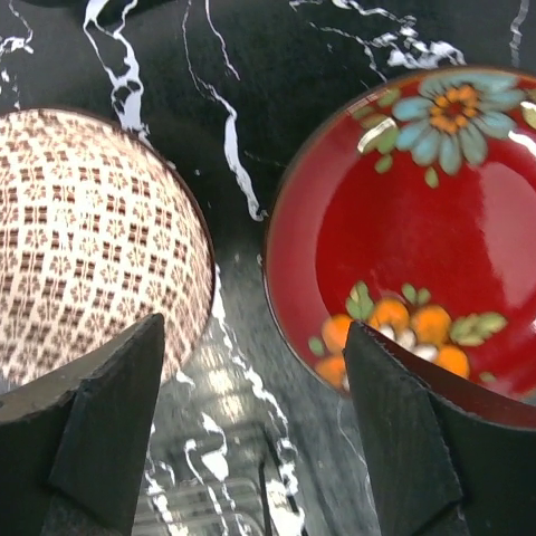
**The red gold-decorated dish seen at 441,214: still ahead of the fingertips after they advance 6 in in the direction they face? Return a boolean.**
False

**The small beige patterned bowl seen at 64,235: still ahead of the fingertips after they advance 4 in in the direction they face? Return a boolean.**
False

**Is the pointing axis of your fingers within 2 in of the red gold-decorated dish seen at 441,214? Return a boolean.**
False

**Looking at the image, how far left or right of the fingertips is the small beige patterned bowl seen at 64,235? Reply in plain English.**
Centering the tool tip on the small beige patterned bowl seen at 64,235 calls for a sideways translation of 3.5 in to the left.

